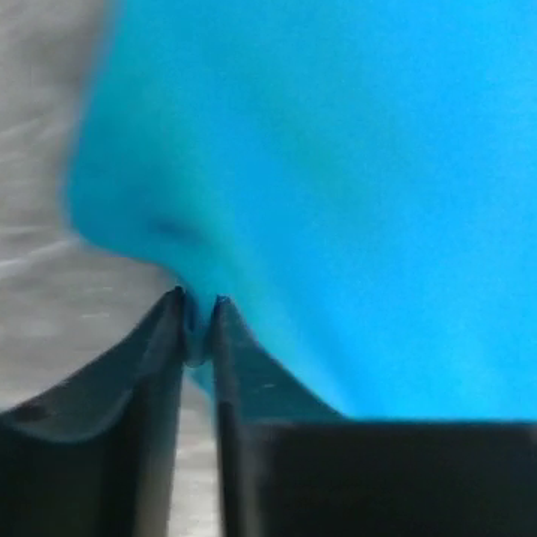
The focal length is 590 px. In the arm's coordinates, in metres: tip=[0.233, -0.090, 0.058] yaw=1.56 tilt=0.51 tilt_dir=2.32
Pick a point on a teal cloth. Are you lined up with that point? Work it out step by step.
Teal cloth: at (418, 129)
Spot straight below the gripper: (150, 226)
Error right in the image ~ 0.092 m
Error up in the image ~ 0.023 m
Image right, in the arm's axes = (cos(yaw), sin(yaw)) = (cos(1.56), sin(1.56)) = (0.011, 1.000)
Image up, in the arm's axes = (-sin(yaw), cos(yaw)) = (-1.000, 0.011)
Move = error right * image right + error up * image up = 0.092 * (0.011, 1.000) + 0.023 * (-1.000, 0.011) = (-0.022, 0.092) m
Target = tip + move = (0.233, -0.090) + (-0.022, 0.092) = (0.211, 0.002) m
Distance to move = sqrt((-0.022)**2 + 0.092**2) = 0.095 m
Lined up (within 0.02 m)? 0.095 >= 0.02, so no
